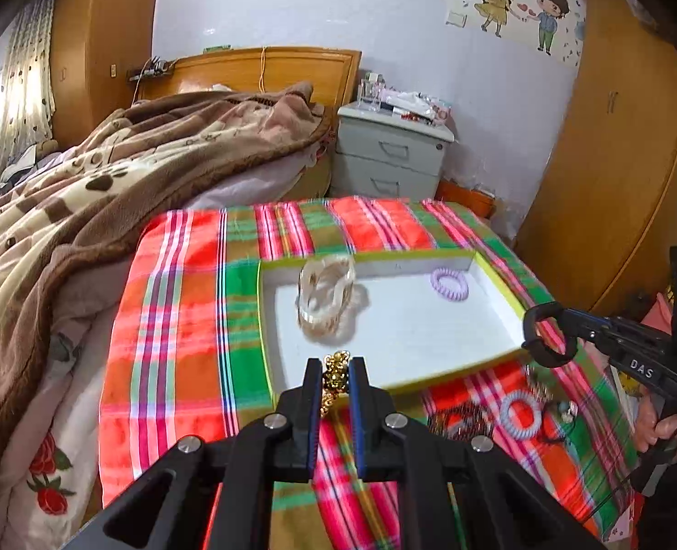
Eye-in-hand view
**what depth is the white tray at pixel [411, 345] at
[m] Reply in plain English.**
The white tray at pixel [411, 345] appears at a camera distance of 0.256 metres.

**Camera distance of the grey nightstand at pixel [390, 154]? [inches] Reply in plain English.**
From the viewpoint of this photo, the grey nightstand at pixel [390, 154] is 35.4 inches away.

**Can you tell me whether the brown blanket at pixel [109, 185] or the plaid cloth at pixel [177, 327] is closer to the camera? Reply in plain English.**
Of the brown blanket at pixel [109, 185] and the plaid cloth at pixel [177, 327], the shallower in depth is the plaid cloth.

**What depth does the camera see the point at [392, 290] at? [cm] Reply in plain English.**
The range from the camera to the point at [392, 290] is 31.0 centimetres.

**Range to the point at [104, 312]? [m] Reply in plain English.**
The camera is separated from the point at [104, 312] by 0.331 metres.

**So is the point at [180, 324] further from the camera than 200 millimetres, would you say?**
Yes.

